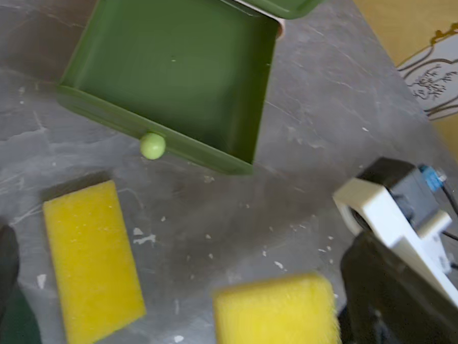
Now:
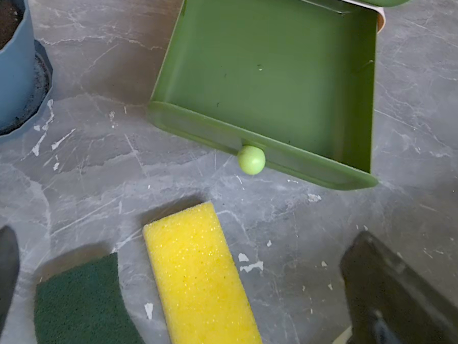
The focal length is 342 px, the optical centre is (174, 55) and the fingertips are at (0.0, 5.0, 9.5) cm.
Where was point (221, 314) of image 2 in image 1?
[110, 282]
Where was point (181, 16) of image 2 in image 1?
[102, 0]
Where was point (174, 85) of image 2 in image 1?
[86, 70]
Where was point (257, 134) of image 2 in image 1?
[159, 125]
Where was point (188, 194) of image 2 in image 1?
[93, 172]
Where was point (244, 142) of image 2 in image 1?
[147, 130]
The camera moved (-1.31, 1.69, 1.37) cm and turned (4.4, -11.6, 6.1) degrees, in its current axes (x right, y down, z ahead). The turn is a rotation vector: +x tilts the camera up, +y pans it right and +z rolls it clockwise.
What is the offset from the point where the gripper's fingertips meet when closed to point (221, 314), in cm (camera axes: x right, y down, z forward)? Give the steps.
Same point in image 1: (110, 282)
Lens distortion: small, but non-square pixels can throw off triangulation
Estimated depth ≈ 28.2 cm
Right of the camera ≈ 3.9 cm
Down from the camera ≈ 20.0 cm
From the fingertips = (right, down, depth) − fingertips = (3.9, 20.0, 28.2) − (0.0, 5.0, 9.5) = (3.9, 15.0, 18.7) cm
Between the fingers? no
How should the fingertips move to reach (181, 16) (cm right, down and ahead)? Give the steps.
Same point in image 1: (102, 0)
Lens distortion: small, but non-square pixels can throw off triangulation
Estimated depth ≈ 34.8 cm
Right of the camera ≈ 0.7 cm
Down from the camera ≈ -3.8 cm
From the fingertips = (right, down, depth) − fingertips = (0.7, -3.8, 34.8) − (0.0, 5.0, 9.5) = (0.7, -8.8, 25.3) cm
Between the fingers? no
